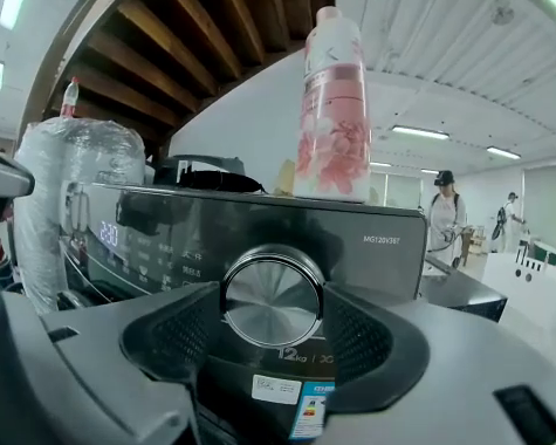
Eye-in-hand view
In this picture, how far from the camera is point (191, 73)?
1019 mm

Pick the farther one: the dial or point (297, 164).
Point (297, 164)

